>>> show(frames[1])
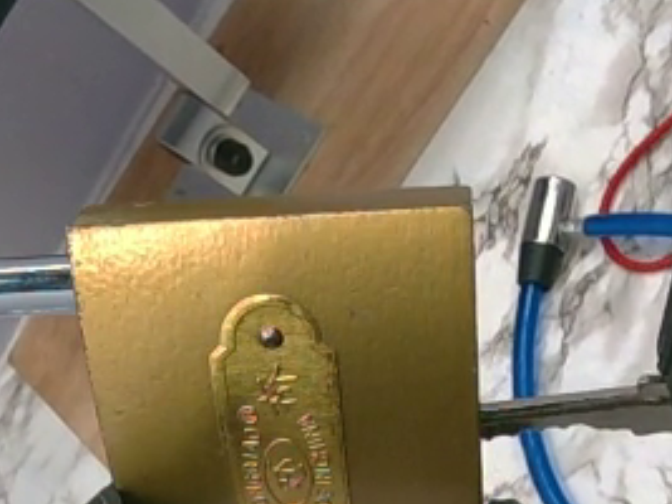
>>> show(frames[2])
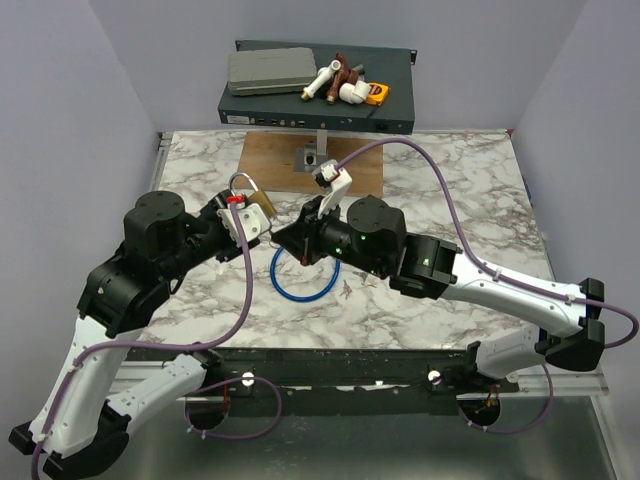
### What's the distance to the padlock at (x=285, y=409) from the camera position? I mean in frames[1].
4.9 inches.

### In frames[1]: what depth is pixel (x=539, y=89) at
23.7 inches.

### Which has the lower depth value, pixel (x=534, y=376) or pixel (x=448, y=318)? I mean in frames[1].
Pixel (x=448, y=318).

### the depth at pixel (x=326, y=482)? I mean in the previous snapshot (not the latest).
5.0 inches.

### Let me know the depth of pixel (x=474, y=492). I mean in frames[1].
5.0 inches.

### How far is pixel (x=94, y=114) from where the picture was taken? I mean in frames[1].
30.8 inches.

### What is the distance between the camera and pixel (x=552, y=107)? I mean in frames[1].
23.3 inches.

